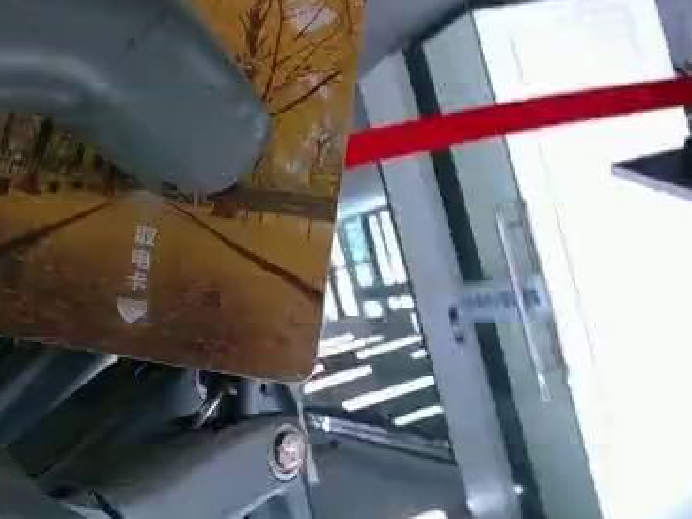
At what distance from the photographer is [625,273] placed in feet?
11.722

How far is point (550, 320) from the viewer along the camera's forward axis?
11.212 feet

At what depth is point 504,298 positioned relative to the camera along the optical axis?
361.6cm

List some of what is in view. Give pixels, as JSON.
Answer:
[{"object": "golden hotel card", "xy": [232, 271]}]

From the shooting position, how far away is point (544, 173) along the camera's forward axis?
3433 millimetres

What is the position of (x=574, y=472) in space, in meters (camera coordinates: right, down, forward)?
(0.928, 0.888, 3.505)

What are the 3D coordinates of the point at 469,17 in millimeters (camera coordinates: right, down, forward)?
(490, -994, 3451)

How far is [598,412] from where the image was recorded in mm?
3436

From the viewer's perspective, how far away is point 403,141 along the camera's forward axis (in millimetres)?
1147

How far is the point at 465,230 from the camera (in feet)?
13.059

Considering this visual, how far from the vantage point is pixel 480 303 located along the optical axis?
3.775m
